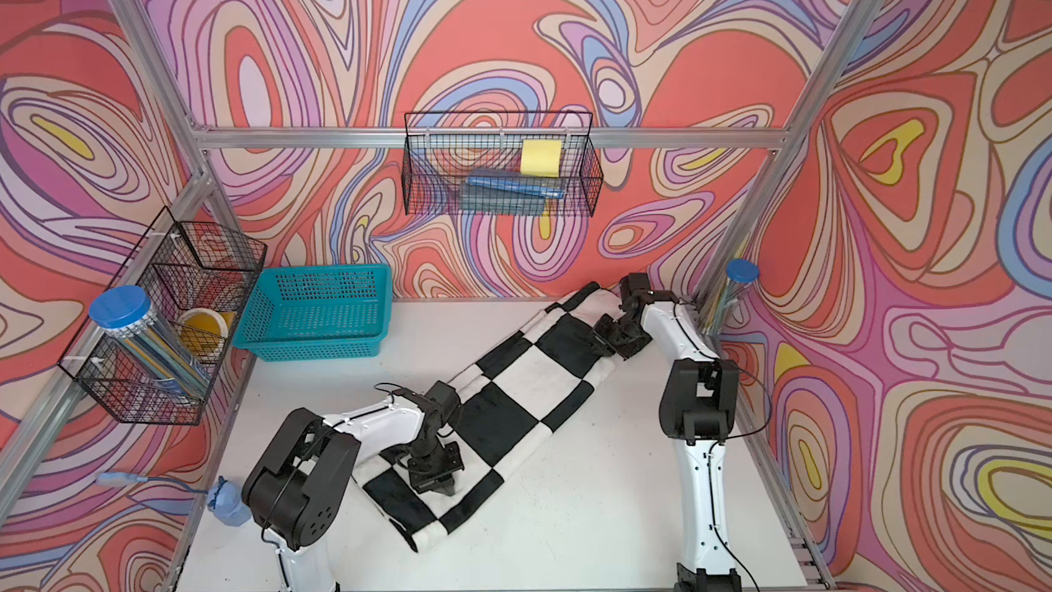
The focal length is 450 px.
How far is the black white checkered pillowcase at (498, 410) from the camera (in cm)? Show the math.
Physical size ≈ 23.0 cm
Edges: (468, 371), (529, 448)
Size in pixels = sqrt((529 - 468)^2 + (448 - 371)^2) = 98 px
Distance from the camera = focal length * physical size / size in pixels = 450 * 23.0 / 98 = 105.6 cm
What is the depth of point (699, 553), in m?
0.671
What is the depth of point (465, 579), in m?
0.800
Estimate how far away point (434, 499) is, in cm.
87.2
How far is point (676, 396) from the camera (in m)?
0.690
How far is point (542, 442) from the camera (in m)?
0.970
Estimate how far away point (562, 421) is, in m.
0.985
